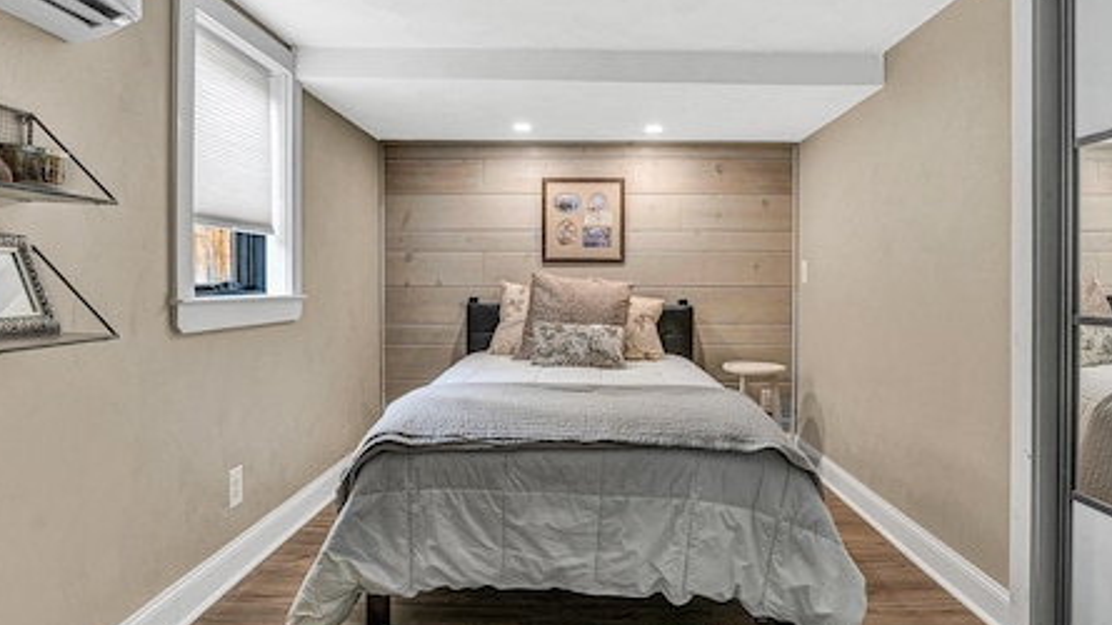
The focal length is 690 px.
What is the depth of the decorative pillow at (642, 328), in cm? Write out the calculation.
Edge pixels: (644, 296), (644, 360)
True size: about 38.9 cm
Apparent size = 360 - 296 = 64 px
Depth = focal length * true size / apparent size = 690 * 38.9 / 64 = 419.4 cm
